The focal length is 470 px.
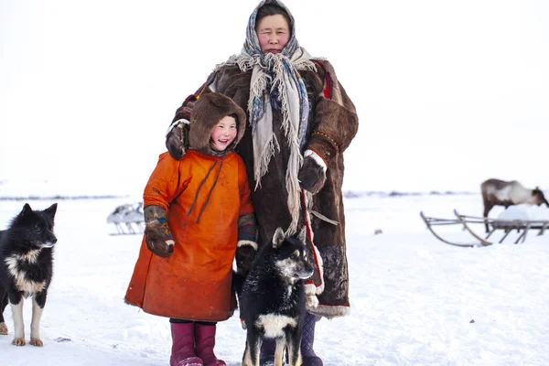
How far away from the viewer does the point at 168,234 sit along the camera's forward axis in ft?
8.81

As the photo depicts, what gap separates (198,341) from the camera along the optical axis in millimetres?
2979

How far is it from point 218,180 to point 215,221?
0.25 m

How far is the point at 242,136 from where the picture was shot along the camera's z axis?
3062mm

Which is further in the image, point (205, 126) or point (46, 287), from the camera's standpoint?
point (46, 287)

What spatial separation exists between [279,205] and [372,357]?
152 centimetres

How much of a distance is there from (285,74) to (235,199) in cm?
86

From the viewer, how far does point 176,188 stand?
2.80 meters

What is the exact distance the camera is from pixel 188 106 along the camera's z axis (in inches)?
122

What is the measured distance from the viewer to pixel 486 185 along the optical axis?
49.9 ft

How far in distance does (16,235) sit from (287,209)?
2047mm

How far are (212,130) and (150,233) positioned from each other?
2.28 ft

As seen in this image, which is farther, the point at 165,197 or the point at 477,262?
the point at 477,262

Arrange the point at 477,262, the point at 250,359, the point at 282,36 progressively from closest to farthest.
the point at 250,359, the point at 282,36, the point at 477,262

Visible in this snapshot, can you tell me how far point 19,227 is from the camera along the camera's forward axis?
3.46 m

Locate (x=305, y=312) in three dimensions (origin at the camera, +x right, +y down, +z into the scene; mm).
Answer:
(178, 750, 2699)

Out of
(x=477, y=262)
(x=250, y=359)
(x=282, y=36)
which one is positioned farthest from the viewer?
(x=477, y=262)

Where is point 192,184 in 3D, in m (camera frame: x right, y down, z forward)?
(-0.50, 0.01, 2.82)

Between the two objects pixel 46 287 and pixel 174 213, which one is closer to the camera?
pixel 174 213

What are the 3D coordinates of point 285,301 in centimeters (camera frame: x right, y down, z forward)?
(6, 66, 261)

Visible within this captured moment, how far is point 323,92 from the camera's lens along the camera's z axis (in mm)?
3086

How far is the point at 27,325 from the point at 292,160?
3265 millimetres

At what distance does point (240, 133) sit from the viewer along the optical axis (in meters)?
2.87
